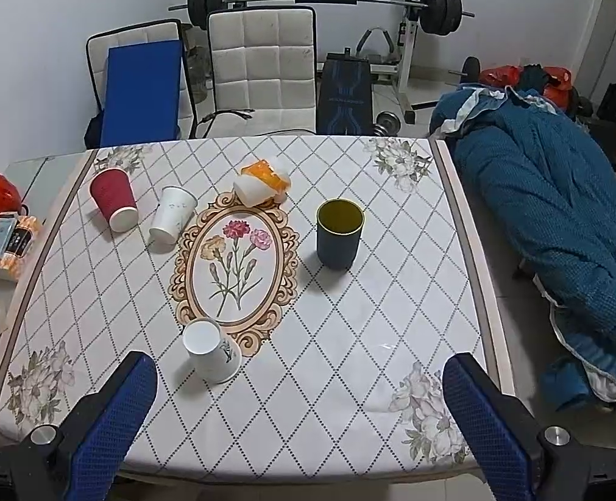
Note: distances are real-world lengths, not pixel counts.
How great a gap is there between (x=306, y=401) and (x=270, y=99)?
4.001 ft

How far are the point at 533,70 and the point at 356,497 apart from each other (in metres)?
2.56

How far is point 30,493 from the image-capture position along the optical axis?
0.05 meters

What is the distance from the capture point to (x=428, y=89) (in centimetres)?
237.2

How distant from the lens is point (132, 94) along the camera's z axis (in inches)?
46.36

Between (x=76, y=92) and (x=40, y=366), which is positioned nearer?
(x=40, y=366)

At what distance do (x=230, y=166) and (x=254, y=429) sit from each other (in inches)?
21.02

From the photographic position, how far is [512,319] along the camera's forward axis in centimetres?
135.3

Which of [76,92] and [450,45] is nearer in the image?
[76,92]

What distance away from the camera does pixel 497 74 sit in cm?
204.1

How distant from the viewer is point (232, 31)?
3.926ft

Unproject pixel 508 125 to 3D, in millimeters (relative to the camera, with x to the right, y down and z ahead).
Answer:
(933, -577, 1502)

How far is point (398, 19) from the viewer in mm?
2061

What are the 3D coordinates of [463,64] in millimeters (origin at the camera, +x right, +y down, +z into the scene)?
(1136, -1349, 2328)

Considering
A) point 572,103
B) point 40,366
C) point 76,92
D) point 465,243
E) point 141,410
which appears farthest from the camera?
point 572,103

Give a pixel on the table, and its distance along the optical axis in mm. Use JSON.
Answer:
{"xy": [362, 423], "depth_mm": 478}

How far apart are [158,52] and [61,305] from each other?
3.317 feet

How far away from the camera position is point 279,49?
49.34 inches
